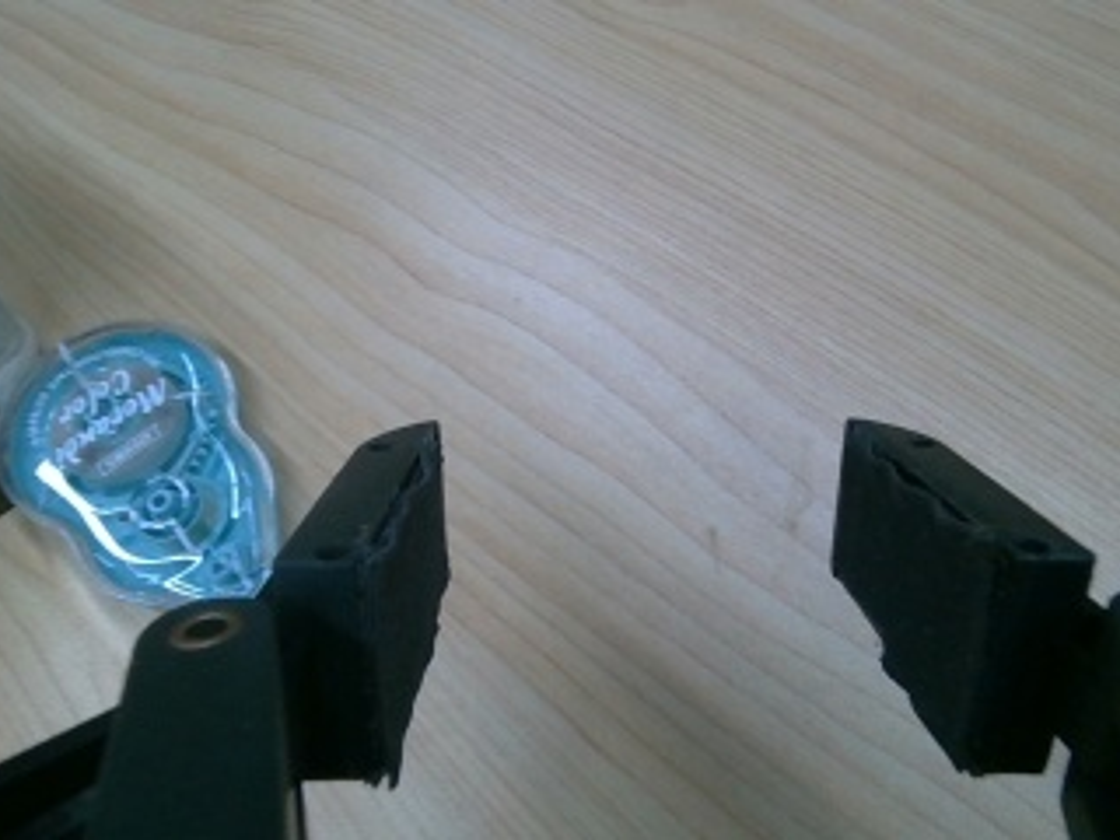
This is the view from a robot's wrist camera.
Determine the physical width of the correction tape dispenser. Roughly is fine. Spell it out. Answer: Six centimetres
